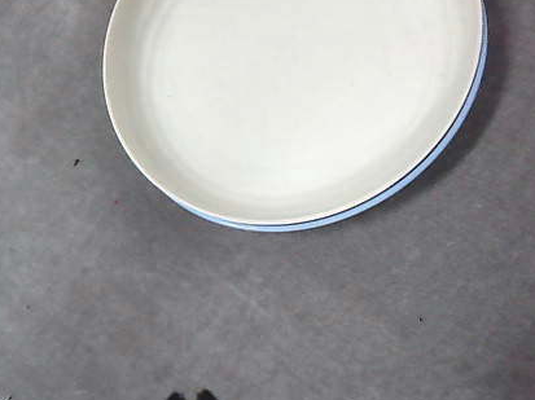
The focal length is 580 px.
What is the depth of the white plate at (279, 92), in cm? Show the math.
Physical span ≈ 19.9 cm
Edges: (106, 95), (473, 95)
Span in the image = 473 − 106 = 367 px
Distance from the camera = focal length × physical span / span in the image = 580 × 19.9 / 367 = 31.4 cm
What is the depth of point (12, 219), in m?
0.394
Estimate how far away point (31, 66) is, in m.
0.418
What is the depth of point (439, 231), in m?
0.299
